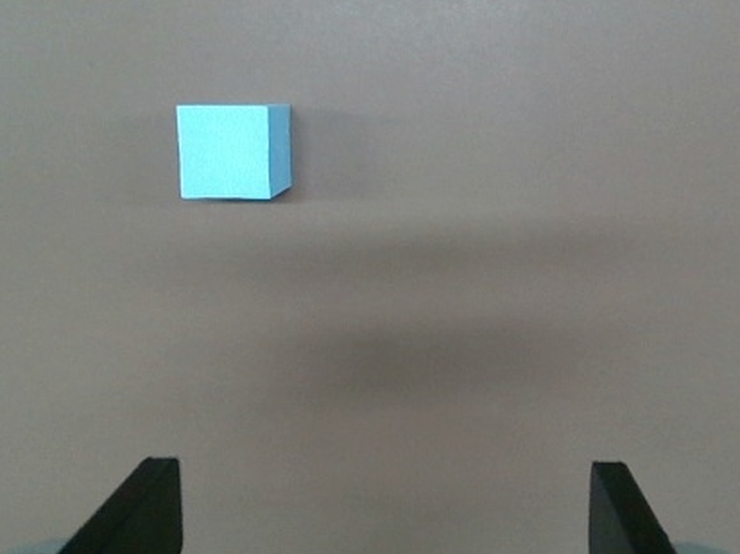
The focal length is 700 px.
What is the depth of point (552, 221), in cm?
51.3
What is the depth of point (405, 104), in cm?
50.0
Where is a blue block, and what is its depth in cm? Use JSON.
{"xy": [233, 146], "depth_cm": 44.0}
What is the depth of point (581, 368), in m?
0.533
